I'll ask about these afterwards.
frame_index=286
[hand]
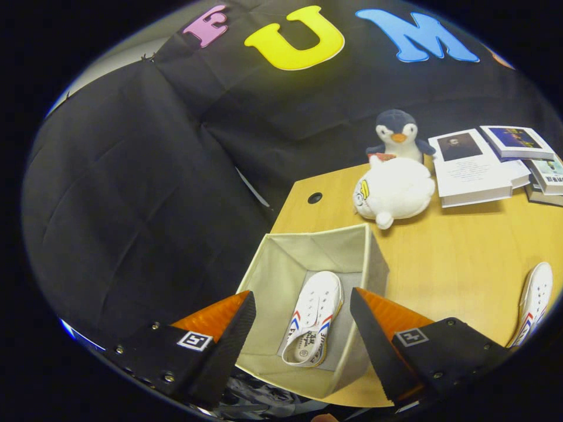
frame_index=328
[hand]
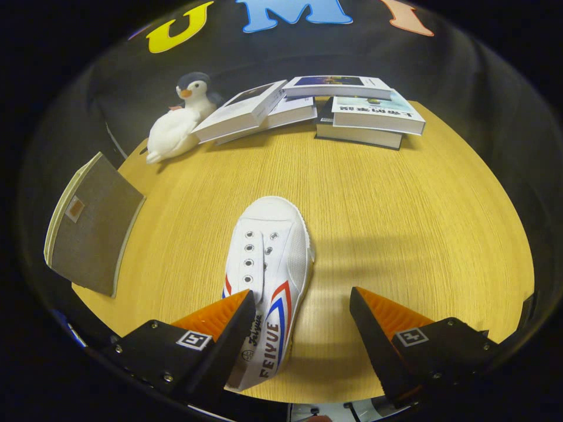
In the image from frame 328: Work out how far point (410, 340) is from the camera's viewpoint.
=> Estimated at 0.053 metres.
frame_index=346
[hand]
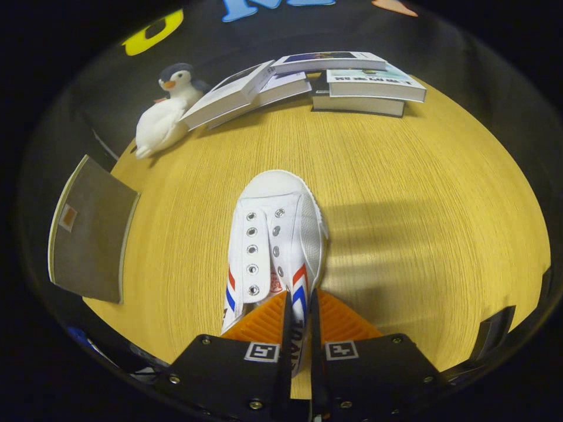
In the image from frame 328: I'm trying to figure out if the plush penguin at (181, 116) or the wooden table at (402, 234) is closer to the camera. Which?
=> It's the wooden table.
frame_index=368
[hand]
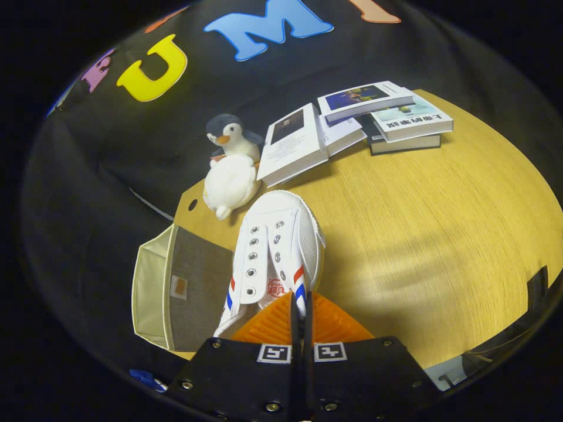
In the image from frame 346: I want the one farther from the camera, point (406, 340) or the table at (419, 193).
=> The table at (419, 193) is farther.
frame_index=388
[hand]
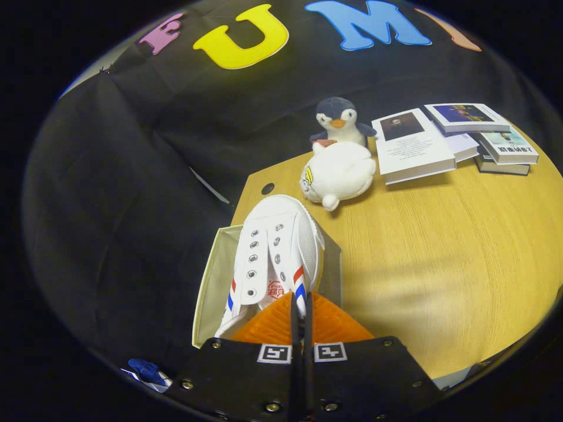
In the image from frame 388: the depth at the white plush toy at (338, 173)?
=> Maybe 0.391 metres.
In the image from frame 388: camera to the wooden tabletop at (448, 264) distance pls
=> The depth is 0.226 metres.
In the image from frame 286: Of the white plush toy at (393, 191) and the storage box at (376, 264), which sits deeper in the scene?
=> The white plush toy, by depth.
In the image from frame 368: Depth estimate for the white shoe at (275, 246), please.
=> Estimated at 0.158 metres.
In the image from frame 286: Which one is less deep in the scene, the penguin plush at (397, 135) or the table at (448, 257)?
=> The table sits closer.
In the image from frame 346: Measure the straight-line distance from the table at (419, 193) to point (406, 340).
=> I get 0.187 metres.
